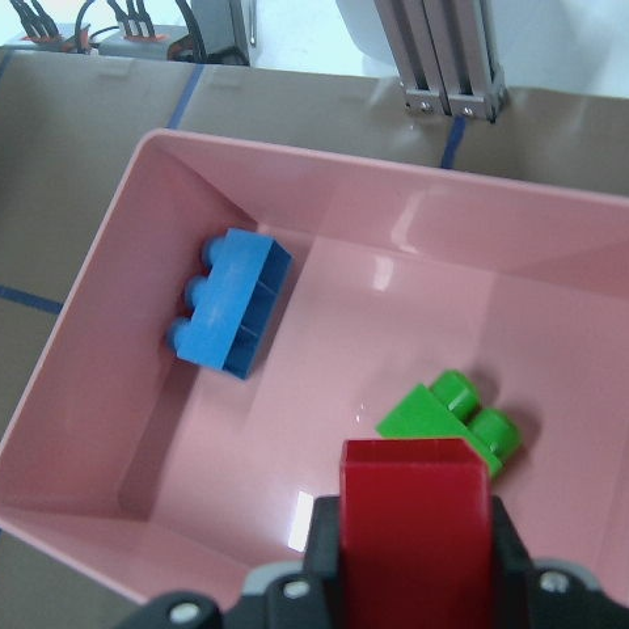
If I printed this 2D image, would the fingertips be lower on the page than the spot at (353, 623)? No.
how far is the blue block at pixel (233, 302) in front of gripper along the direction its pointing About 24.7 cm.
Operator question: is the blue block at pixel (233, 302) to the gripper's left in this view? Yes.
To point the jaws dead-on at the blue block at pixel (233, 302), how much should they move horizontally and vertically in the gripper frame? Left by 9.8 cm / up by 3.9 cm.
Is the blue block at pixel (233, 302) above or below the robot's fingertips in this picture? Above.
